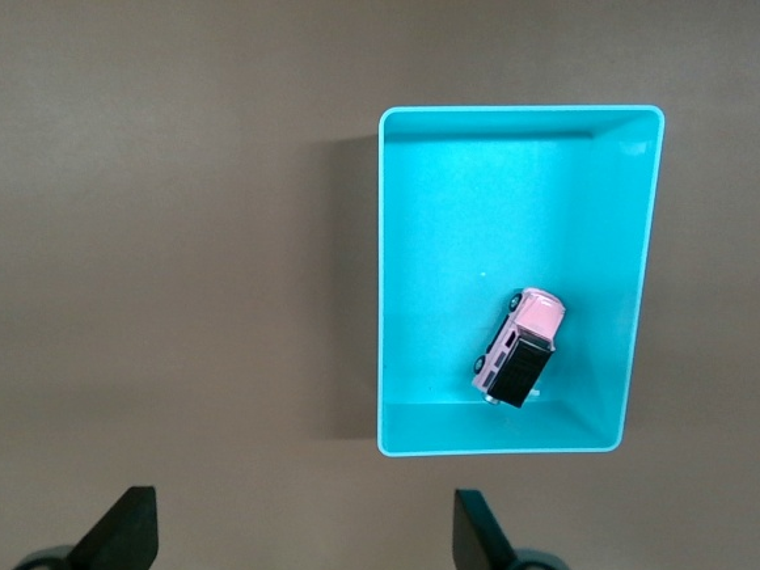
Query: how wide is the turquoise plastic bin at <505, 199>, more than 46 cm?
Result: Nope
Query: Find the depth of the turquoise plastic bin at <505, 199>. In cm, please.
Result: 53.5
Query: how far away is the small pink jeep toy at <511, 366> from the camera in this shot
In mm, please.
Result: 527
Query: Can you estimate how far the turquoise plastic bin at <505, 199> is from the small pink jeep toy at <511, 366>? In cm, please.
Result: 17.5
